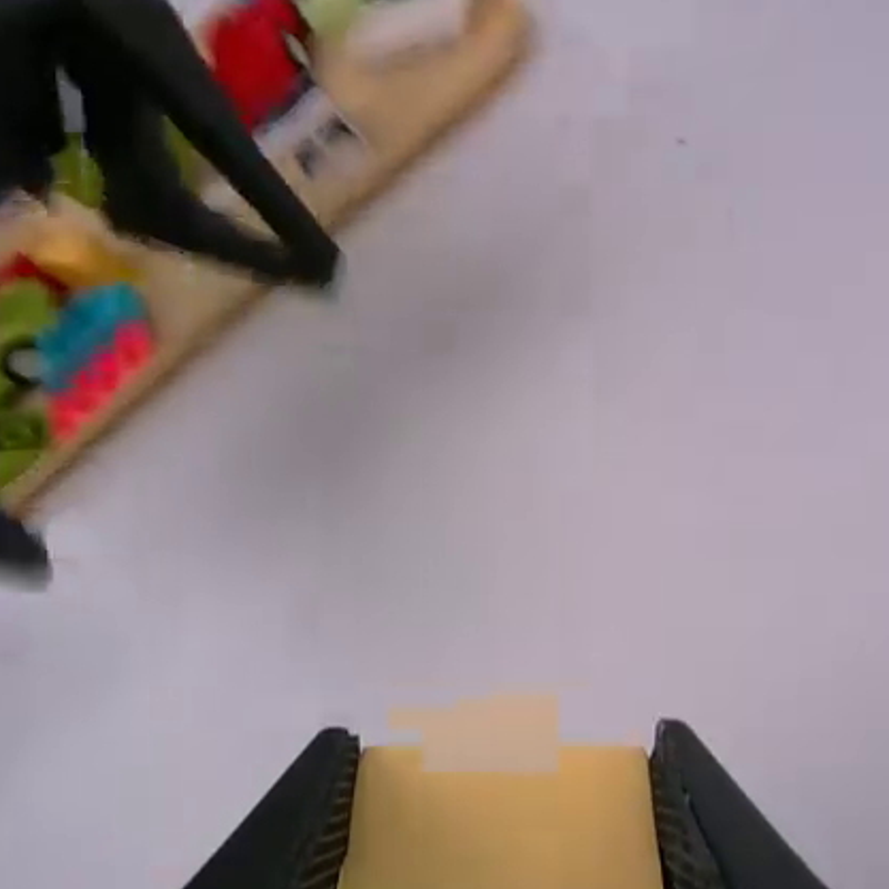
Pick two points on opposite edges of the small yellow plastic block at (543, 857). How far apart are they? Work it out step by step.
Physical size ≈ 3.0 cm
Endpoints: (348, 857), (657, 857)
Apparent size = 657 - 348 = 309 px
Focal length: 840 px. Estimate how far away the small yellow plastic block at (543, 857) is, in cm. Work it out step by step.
Depth = focal length · physical size / apparent size = 840 · 3.0 / 309 = 8.2 cm
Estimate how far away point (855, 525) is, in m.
0.203
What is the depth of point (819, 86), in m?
0.269
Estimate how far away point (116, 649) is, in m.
0.320
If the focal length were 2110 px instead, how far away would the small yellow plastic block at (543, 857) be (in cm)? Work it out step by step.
Depth = focal length · physical size / apparent size = 2110 · 3.0 / 309 = 20.5 cm
